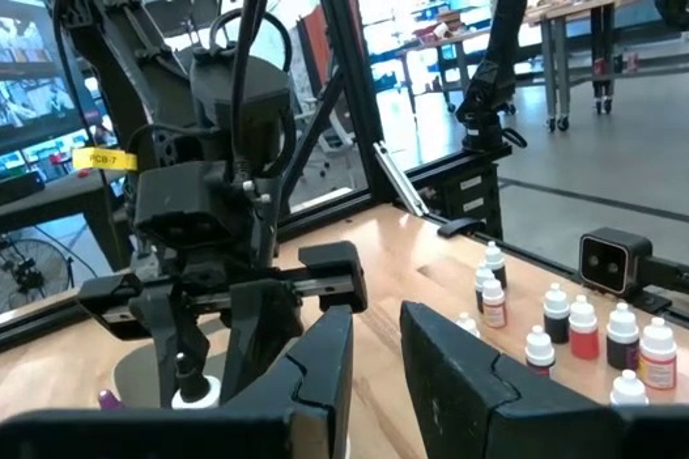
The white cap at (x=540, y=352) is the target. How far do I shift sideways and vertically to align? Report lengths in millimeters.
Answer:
Needs 127 millimeters right and 110 millimeters down to point at the white cap at (x=540, y=352).
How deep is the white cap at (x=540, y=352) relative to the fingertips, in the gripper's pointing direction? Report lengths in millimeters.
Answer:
Estimated 142 millimeters.
